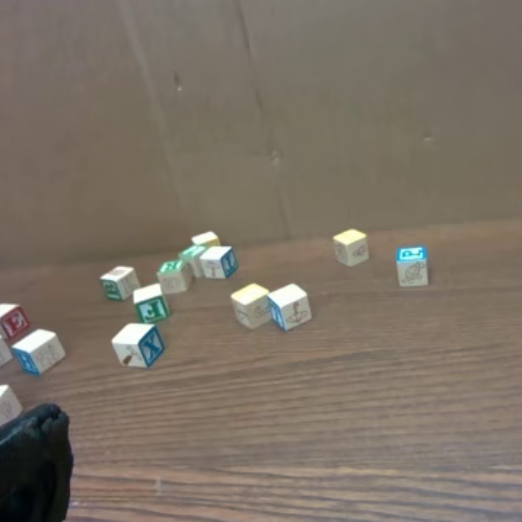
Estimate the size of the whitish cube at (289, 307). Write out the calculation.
True size ≈ 3.9 cm
Edges: (282, 287), (296, 325)
Size in pixels = √((296 − 282)² + (325 − 287)²) = 40 px
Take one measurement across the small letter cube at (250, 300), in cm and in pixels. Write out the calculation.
True size ≈ 3.9 cm
Edges: (244, 287), (261, 323)
Size in pixels = √((261 − 244)² + (323 − 287)²) = 40 px
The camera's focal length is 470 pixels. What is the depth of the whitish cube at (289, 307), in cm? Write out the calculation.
Distance from the camera = focal length × true size ÷ size in pixels = 470 × 3.9 ÷ 40 = 45.8 cm
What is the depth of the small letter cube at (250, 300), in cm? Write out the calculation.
Distance from the camera = focal length × true size ÷ size in pixels = 470 × 3.9 ÷ 40 = 45.8 cm
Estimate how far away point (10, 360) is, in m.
0.498
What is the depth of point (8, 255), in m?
0.781
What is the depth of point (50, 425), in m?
0.088
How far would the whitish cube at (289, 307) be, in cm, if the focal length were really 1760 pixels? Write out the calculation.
Distance from the camera = focal length × true size ÷ size in pixels = 1760 × 3.9 ÷ 40 = 171.6 cm
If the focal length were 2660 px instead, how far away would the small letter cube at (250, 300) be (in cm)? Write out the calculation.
Distance from the camera = focal length × true size ÷ size in pixels = 2660 × 3.9 ÷ 40 = 259.4 cm
